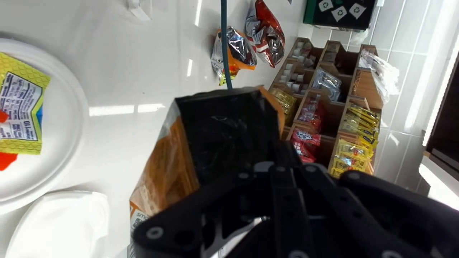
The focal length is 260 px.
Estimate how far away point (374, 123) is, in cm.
83.0
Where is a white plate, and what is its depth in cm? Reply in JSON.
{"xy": [76, 143], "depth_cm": 28.4}
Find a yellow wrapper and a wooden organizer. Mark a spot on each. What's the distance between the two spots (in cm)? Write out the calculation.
Yellow wrapper: pixel (21, 107), depth ≈ 22.6 cm
Wooden organizer: pixel (322, 93), depth ≈ 92.0 cm
Gap in the image plane ≈ 51.2 cm
Depth gap = 92.0 − 22.6 = 69.4 cm
Total distance = √(gap in the image plane² + depth gap²) = √(51.2² + 69.4²) = 86.2 cm
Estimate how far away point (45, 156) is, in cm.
26.4
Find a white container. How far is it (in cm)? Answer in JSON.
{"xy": [61, 226], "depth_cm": 29.4}
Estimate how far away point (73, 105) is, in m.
0.27
